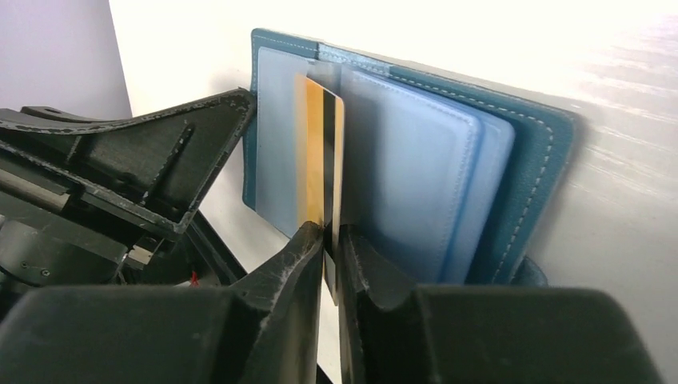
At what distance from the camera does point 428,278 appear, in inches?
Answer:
5 in
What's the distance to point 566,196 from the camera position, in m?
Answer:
0.09 m
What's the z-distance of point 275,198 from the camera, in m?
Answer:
0.20 m
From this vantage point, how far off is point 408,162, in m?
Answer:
0.12 m
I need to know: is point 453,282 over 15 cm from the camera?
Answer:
no
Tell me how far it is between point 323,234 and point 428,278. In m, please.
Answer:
0.04 m
